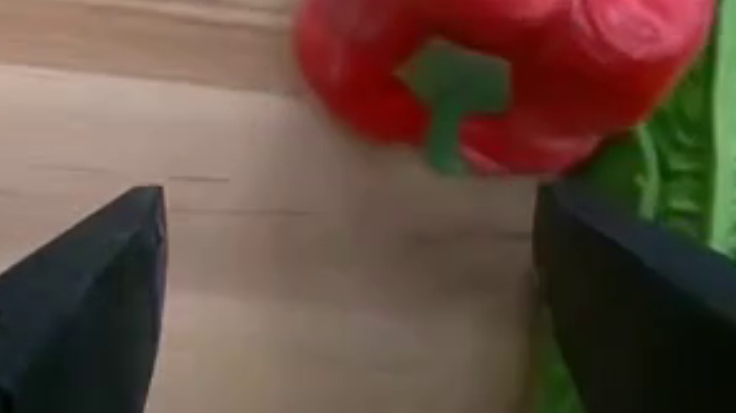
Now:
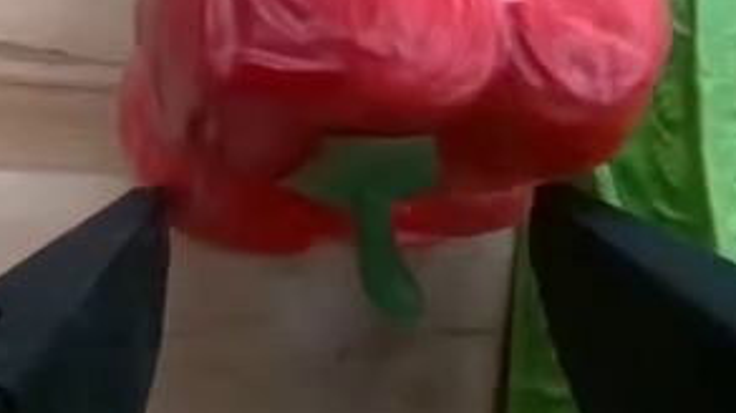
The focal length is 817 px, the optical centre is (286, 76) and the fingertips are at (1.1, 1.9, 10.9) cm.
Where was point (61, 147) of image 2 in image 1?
[215, 67]
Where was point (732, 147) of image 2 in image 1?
out of view
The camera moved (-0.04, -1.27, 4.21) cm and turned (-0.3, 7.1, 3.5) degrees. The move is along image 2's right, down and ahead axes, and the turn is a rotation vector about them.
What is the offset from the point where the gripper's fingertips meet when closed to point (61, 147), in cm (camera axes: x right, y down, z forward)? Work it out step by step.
Match in image 1: (215, 67)
Lens distortion: small
Corrected for the turn = (215, 67) rotated by (0.3, -7.1, -3.5) degrees = (111, 70)
Parallax in y = 70 - 147 = -77 px
Pixels from centre = 70 - 76 = -6 px
Depth = (focal length · move down - pixels from centre · move ahead) / parallax = (817 · (-1.27) - (-6) · 4.21) / (-77) = (-1037.59 - (-25.26)) / (-77) = -1012.33 / (-77) = 13.1 cm
Right of the camera = (x - centre x) · depth / focal length = (61 - 286) · 13.1 / 817 = -3.6 cm
Down from the camera = (y - centre y) · depth / focal length = (147 - 76) · 13.1 / 817 = 1.1 cm
Offset = (right, down, depth) - fingertips = (-3.6, 1.1, 13.1) - (1.1, 1.9, 10.9) = (-4.7, -0.8, 2.2) cm
Is that point where the fingertips would close? no
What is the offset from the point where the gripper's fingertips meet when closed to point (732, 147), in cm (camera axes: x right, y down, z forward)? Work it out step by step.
Match in image 1: out of view, so can't triangulate
Depth ≈ 12.3 cm
Right of the camera = (x - centre x) · depth / focal length = (732 - 286) · 12.3 / 817 = 6.7 cm
Down from the camera = (y - centre y) · depth / focal length = (147 - 76) · 12.3 / 817 = 1.1 cm
Offset = (right, down, depth) - fingertips = (6.7, 1.1, 12.3) - (1.1, 1.9, 10.9) = (5.6, -0.8, 1.4) cm
Is that point where the fingertips would close? no
